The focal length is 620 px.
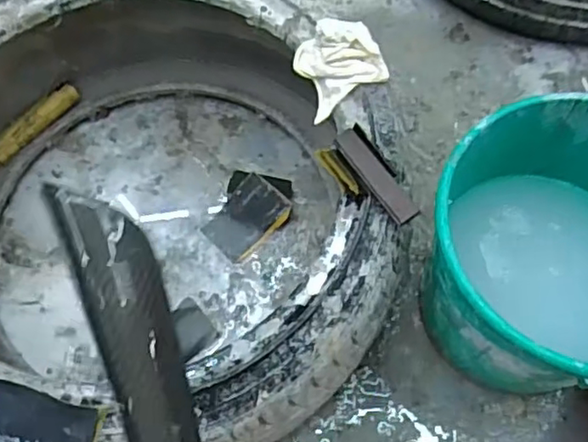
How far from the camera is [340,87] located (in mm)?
651

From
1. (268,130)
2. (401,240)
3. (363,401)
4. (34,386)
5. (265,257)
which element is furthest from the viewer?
(268,130)

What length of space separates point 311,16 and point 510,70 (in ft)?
1.317

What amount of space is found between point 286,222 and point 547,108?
36.2 cm

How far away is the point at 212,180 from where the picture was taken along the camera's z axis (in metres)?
0.877

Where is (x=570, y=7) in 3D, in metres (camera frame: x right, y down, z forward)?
(0.387, -0.299, 0.871)

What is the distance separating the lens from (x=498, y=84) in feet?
3.090

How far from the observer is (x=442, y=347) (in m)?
0.751

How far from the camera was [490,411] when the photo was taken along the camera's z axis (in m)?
0.741

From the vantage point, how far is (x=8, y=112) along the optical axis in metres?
0.849

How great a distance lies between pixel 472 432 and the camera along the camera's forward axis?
733mm

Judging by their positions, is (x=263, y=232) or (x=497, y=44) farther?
(x=497, y=44)

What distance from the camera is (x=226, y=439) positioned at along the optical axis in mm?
538

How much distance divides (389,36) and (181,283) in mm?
505

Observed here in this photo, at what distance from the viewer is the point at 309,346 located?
0.552 meters

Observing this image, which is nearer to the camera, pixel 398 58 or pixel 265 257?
pixel 265 257

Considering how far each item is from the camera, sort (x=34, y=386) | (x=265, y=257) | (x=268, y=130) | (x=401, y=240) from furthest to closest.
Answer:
(x=268, y=130) > (x=265, y=257) > (x=401, y=240) > (x=34, y=386)

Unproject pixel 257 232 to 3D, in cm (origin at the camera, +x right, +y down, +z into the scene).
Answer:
(-4.9, 1.5, 83.9)

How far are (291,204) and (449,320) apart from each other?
284mm

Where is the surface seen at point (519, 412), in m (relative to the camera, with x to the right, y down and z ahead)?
(0.268, 0.228, 0.740)

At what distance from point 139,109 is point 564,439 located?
71.6cm

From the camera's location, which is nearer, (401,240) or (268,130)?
(401,240)

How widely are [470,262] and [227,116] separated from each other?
41.9 centimetres
